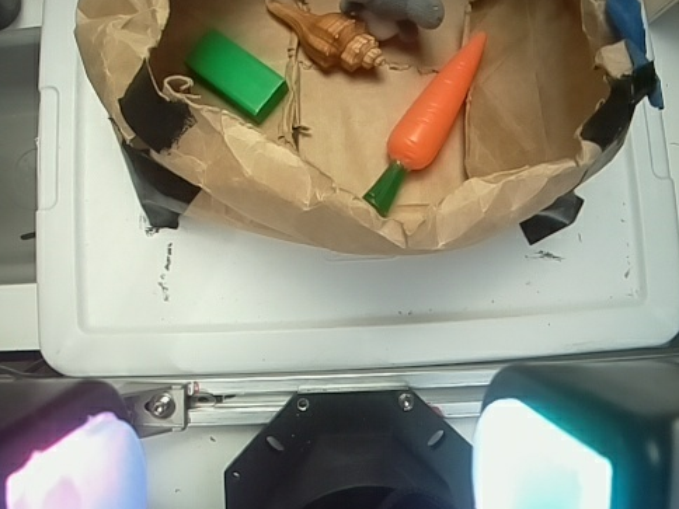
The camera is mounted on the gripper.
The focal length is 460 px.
Operator: What's the difference between how far pixel (312, 42) is and how far pixel (516, 181) is from the camera, in m?
Robot: Around 0.100 m.
Operator: How far from pixel (230, 255) is pixel (554, 274), in m?
Robot: Around 0.207 m.
Operator: What's the range from the camera to pixel (532, 46), in m?
Robot: Around 0.298 m.
Operator: Is pixel (230, 255) less than 0.2 m out from the lens? (Y/N)
Robot: N.
Operator: Between pixel (119, 316) and pixel (532, 46), what's the distance, in m?
Robot: Around 0.314 m.
Operator: Give me the depth of pixel (119, 316). Answer in m.
Robot: Around 0.281 m.
